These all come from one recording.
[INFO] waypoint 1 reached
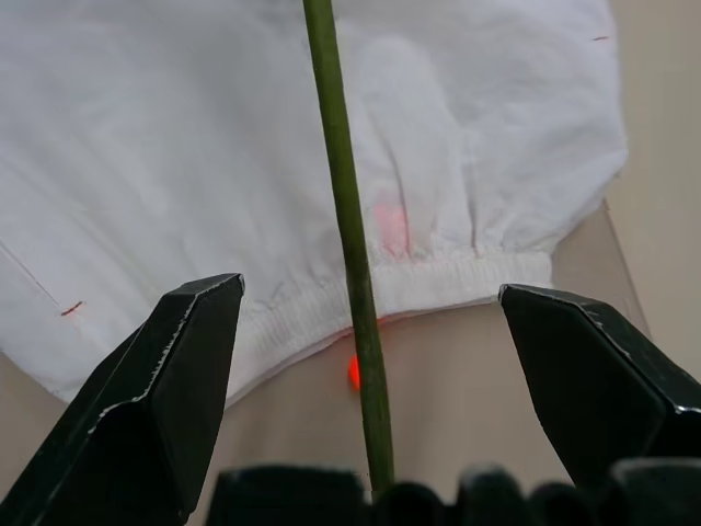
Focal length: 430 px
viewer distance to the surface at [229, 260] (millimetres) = 215
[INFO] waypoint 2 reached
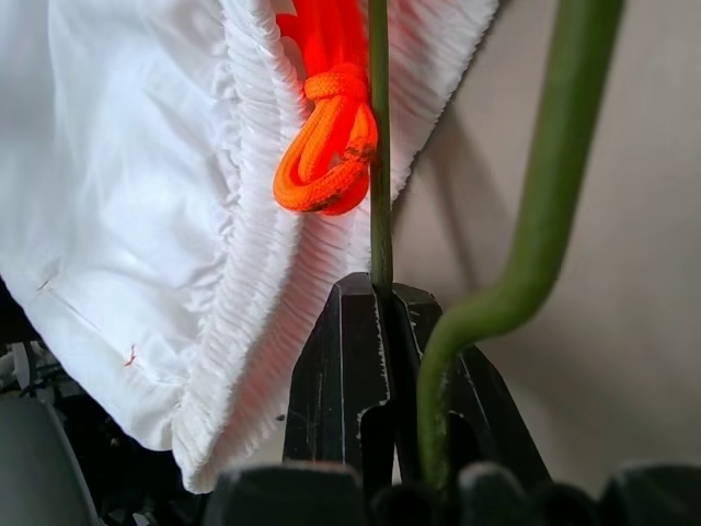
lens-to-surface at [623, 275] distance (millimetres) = 88
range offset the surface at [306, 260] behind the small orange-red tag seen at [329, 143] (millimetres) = 38
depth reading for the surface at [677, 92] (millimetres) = 79
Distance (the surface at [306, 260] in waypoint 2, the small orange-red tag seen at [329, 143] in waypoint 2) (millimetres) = 44
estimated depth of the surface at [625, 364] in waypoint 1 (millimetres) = 61
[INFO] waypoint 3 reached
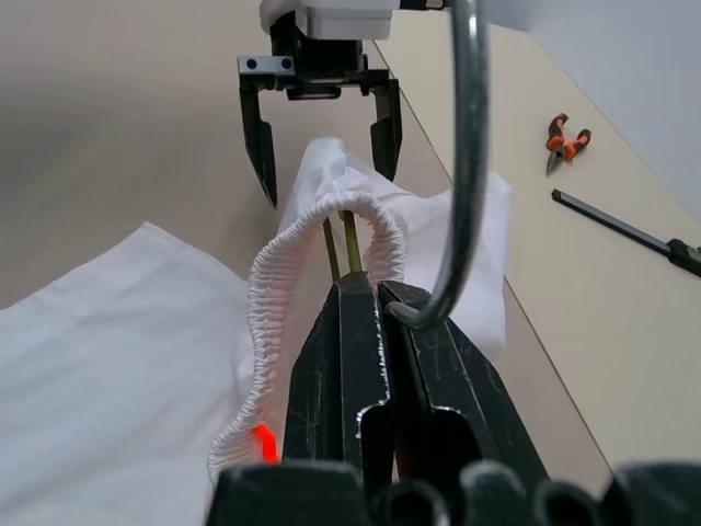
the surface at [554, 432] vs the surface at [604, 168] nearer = surface at [554, 432]
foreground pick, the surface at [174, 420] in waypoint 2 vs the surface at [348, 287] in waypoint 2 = surface at [348, 287] in waypoint 2
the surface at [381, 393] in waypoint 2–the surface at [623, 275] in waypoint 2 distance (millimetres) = 60
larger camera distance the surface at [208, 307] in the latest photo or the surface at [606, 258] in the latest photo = surface at [606, 258] in the latest photo
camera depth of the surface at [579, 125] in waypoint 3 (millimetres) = 614
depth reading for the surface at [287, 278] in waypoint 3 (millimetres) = 140
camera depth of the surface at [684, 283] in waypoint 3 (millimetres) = 465
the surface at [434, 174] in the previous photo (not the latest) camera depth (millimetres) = 105
